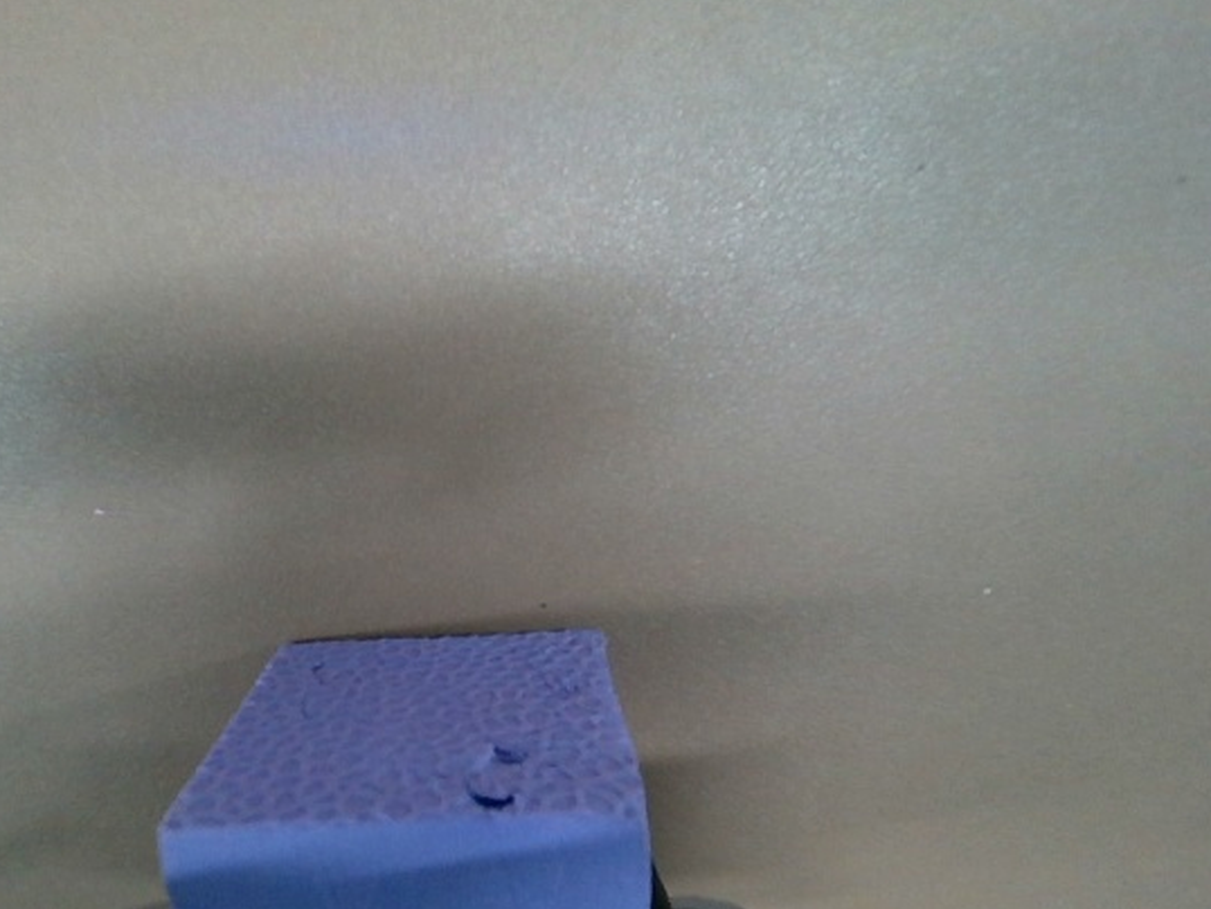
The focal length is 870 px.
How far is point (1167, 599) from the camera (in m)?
0.155
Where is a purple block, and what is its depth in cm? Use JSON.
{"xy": [406, 844], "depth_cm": 10.4}
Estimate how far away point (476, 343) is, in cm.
14.5
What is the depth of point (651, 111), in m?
0.136
